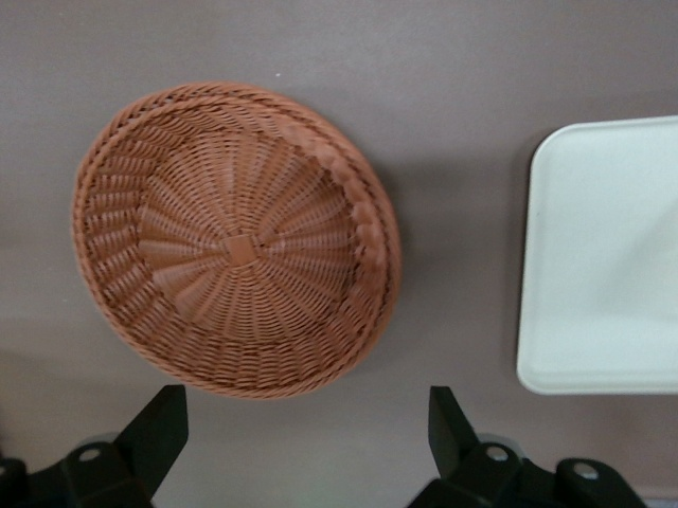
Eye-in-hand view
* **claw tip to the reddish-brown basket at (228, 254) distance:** 26.1 cm
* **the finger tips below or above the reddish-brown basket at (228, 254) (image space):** below
